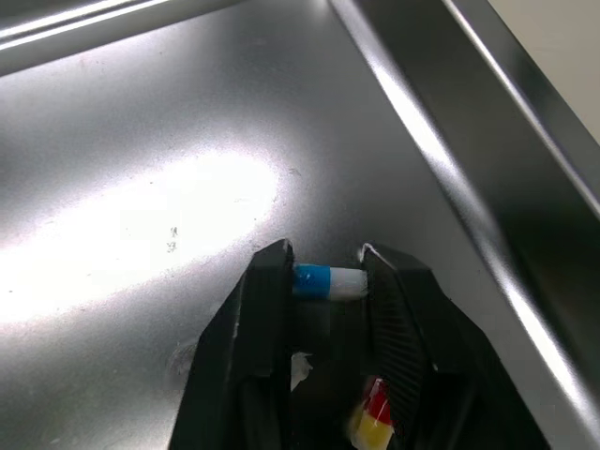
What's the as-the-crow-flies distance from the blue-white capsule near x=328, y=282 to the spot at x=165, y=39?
97 mm
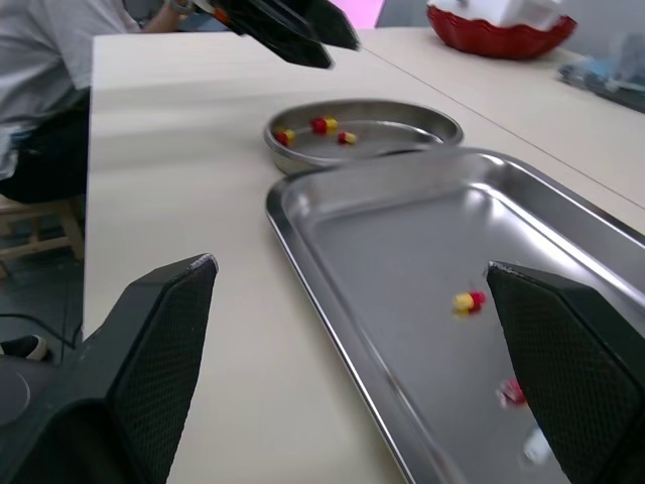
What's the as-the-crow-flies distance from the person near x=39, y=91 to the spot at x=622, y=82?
1124 mm
